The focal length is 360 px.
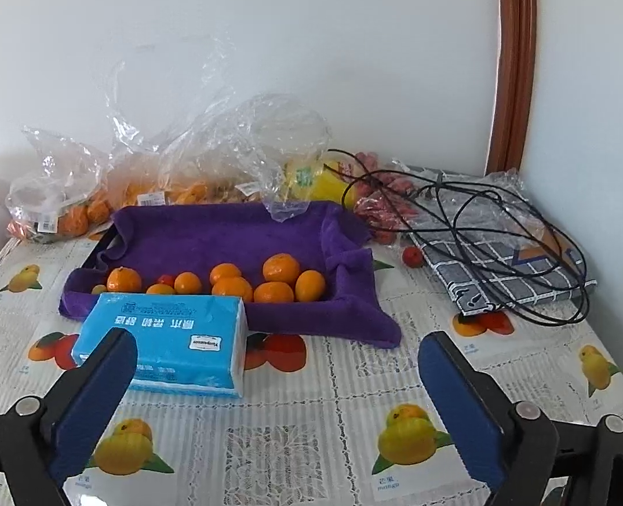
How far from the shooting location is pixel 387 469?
0.807ft

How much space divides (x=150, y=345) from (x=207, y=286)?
0.147 meters

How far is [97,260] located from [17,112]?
0.424m

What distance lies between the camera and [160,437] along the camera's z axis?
26.3 cm

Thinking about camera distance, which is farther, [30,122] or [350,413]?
[30,122]

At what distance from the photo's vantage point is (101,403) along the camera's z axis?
3.15 inches

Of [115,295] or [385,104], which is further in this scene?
[385,104]

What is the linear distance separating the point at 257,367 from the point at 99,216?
15.83 inches

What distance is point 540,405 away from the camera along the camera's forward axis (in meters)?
0.277

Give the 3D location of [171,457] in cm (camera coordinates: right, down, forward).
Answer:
(-11.2, 17.4, 24.7)

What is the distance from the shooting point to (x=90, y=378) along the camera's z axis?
0.077m

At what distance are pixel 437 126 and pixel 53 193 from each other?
680 millimetres

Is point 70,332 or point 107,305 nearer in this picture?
point 107,305

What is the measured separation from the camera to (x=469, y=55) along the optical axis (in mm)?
551

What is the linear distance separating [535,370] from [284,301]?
285 mm

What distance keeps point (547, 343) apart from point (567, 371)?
45 mm

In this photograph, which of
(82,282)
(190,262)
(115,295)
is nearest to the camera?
(115,295)

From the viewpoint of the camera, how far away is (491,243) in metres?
0.463

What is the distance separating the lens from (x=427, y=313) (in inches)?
15.12

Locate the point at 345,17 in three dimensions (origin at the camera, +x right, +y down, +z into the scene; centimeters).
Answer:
(6.6, -39.0, 50.0)

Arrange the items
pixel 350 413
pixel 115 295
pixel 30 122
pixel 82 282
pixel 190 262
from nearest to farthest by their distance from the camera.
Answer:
pixel 350 413 → pixel 115 295 → pixel 82 282 → pixel 190 262 → pixel 30 122

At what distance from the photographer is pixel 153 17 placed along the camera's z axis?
45.4 centimetres

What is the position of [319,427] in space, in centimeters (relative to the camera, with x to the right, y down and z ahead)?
(1.0, 15.1, 28.3)
